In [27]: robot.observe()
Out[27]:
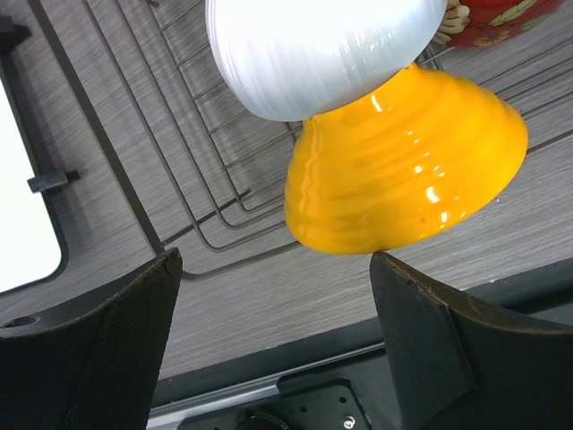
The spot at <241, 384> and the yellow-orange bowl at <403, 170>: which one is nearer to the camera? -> the yellow-orange bowl at <403, 170>
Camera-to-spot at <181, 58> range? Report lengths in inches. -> 11.6 inches
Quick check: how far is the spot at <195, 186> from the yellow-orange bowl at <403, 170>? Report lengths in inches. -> 8.6 inches
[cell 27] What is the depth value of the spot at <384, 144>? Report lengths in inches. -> 5.6 inches
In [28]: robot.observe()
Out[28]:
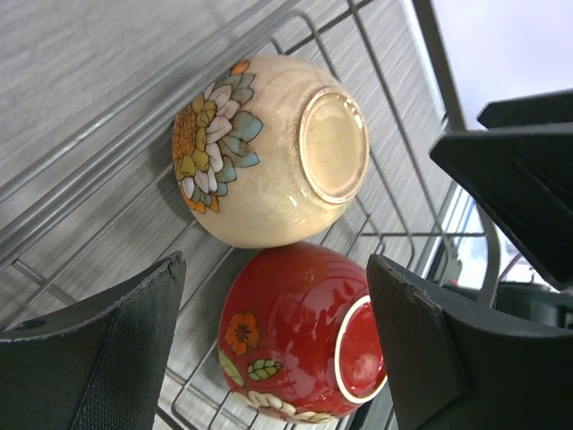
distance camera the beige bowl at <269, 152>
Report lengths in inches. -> 6.0 inches
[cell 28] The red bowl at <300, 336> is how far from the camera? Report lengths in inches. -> 7.1 inches
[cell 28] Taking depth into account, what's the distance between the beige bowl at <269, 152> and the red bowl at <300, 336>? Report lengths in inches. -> 3.7 inches
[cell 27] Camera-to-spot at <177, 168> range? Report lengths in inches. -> 12.4 inches
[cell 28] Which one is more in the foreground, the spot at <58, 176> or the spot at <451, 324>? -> the spot at <451, 324>
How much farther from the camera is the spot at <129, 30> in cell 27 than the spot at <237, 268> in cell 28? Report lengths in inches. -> 2.5 inches
